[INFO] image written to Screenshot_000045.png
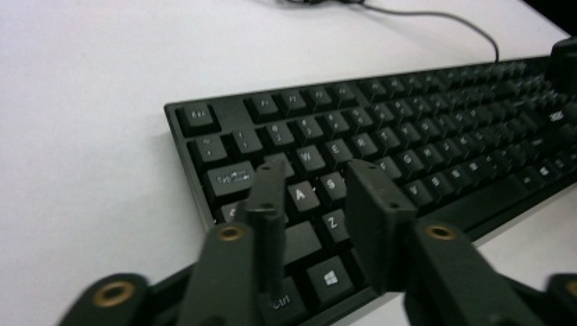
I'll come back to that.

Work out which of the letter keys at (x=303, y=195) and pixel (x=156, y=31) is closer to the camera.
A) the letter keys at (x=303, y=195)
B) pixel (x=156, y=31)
A) the letter keys at (x=303, y=195)
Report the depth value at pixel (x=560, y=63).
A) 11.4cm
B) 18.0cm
B) 18.0cm
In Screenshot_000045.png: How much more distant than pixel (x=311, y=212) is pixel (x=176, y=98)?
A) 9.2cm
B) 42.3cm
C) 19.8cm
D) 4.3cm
D) 4.3cm
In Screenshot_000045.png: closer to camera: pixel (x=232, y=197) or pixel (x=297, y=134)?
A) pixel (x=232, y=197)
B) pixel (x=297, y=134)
A) pixel (x=232, y=197)
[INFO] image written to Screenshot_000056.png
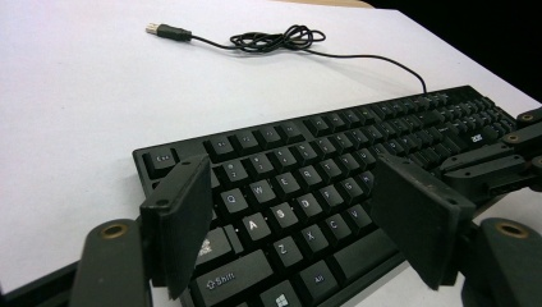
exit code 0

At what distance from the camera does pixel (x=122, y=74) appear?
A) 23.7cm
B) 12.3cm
A) 23.7cm
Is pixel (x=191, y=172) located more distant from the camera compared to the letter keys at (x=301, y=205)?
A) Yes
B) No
B) No
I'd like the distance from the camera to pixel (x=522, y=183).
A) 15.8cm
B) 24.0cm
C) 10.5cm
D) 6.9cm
A) 15.8cm
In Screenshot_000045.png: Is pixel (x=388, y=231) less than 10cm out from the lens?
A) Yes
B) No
A) Yes
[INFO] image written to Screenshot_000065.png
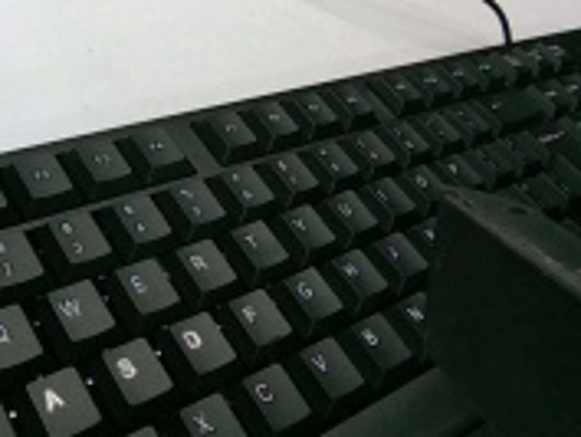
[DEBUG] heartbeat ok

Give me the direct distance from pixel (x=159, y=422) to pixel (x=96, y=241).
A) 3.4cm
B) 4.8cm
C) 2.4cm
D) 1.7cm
B) 4.8cm
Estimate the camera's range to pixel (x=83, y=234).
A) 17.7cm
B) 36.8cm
A) 17.7cm
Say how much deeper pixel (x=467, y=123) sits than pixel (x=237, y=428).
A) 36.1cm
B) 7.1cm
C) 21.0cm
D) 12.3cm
D) 12.3cm
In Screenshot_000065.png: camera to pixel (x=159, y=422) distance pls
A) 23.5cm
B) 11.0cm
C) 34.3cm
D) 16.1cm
D) 16.1cm
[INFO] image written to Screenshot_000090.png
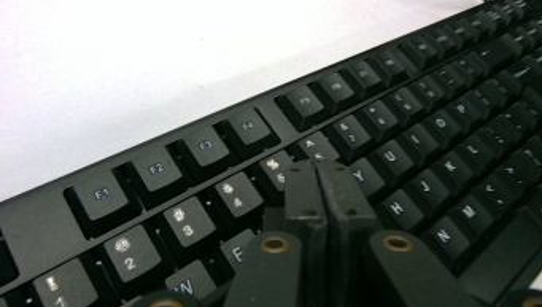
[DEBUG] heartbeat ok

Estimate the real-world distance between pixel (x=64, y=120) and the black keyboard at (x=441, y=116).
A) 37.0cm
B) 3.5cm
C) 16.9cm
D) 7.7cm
C) 16.9cm
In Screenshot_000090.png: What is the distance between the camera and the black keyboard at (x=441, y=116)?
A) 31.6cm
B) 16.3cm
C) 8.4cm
B) 16.3cm
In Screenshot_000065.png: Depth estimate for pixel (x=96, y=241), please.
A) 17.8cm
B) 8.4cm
A) 17.8cm
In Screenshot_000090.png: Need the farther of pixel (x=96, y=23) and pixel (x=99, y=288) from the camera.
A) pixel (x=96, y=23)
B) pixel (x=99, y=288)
A) pixel (x=96, y=23)
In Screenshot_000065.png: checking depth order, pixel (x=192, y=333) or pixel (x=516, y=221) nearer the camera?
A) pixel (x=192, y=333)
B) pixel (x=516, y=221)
B) pixel (x=516, y=221)
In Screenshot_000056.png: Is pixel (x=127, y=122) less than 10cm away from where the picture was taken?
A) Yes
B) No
B) No
